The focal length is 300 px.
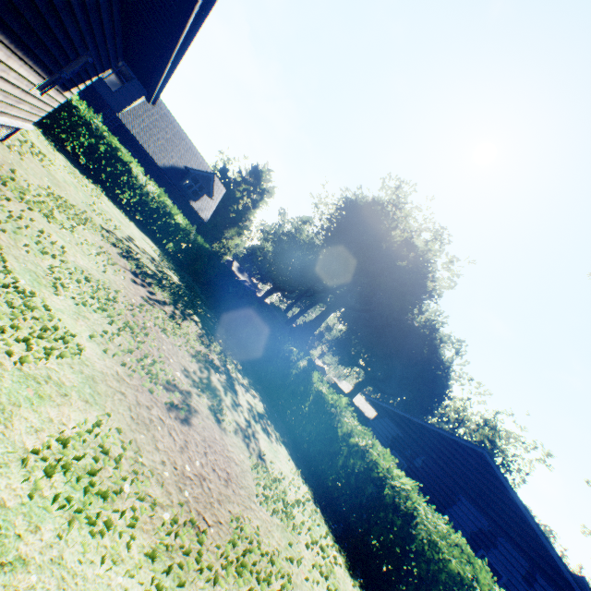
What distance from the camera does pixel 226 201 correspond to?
2333 inches

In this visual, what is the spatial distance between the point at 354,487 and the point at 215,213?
60188 millimetres

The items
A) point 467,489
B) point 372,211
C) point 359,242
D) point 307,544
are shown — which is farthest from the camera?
point 372,211

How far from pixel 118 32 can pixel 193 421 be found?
8.96 m

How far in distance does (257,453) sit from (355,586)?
3388 mm

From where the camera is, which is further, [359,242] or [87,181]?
[359,242]

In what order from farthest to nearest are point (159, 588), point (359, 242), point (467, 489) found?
point (359, 242)
point (467, 489)
point (159, 588)

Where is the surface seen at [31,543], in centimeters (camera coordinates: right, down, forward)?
(-211, 198, 236)

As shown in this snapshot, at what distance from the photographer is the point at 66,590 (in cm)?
233

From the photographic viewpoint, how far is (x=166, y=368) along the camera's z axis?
6.30 m

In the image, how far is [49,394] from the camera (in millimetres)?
3492

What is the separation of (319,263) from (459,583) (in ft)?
157

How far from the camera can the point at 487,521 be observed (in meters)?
12.5

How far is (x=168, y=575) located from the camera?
3141 millimetres

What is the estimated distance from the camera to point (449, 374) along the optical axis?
168 ft

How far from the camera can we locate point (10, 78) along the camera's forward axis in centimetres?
545

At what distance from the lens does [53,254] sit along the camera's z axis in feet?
19.5

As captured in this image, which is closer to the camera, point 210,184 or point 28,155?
point 28,155

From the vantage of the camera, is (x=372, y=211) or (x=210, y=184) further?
(x=372, y=211)

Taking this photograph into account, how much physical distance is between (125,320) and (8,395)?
365 cm

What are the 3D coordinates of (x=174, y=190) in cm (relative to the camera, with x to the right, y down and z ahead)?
(-1104, -960, 2706)

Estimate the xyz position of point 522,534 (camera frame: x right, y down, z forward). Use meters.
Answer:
(9.04, 9.52, 11.79)

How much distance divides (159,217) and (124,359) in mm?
15623
